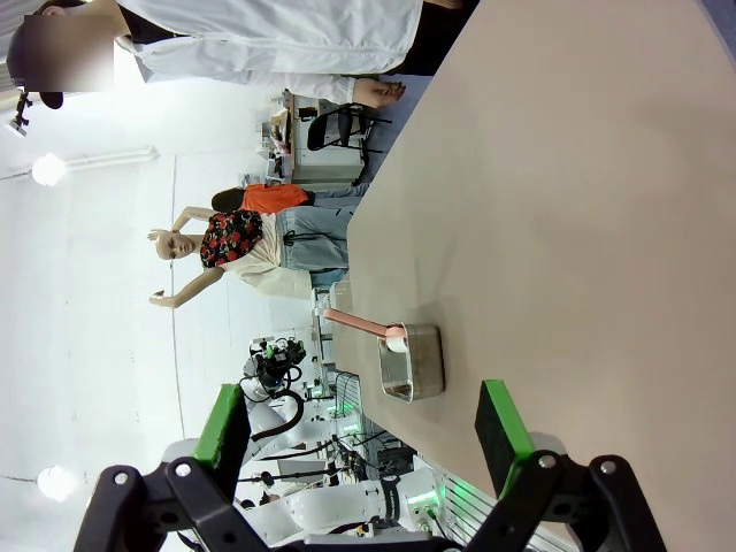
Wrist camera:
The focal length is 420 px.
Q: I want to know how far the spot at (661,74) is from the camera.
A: Its depth is about 0.21m.
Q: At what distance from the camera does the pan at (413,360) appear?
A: 0.59m or so.
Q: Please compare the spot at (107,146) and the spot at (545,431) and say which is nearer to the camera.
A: The spot at (545,431) is the nearer one.
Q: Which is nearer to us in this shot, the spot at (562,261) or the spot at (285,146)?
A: The spot at (562,261) is closer.
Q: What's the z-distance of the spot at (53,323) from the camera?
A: Looks like 3.98m.
